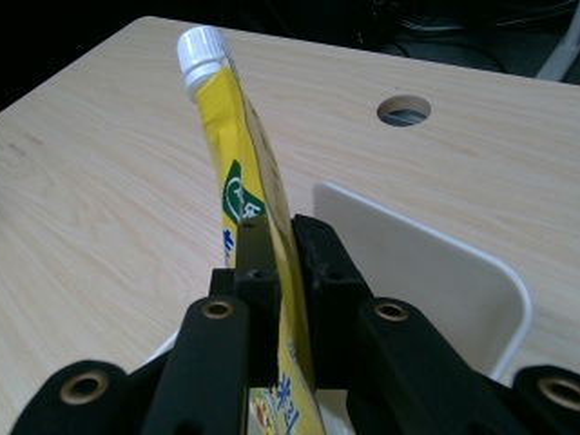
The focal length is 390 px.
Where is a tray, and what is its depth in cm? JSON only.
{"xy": [441, 272], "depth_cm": 19.7}
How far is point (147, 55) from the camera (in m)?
0.605
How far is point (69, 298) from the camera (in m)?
0.342
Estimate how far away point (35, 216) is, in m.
0.428
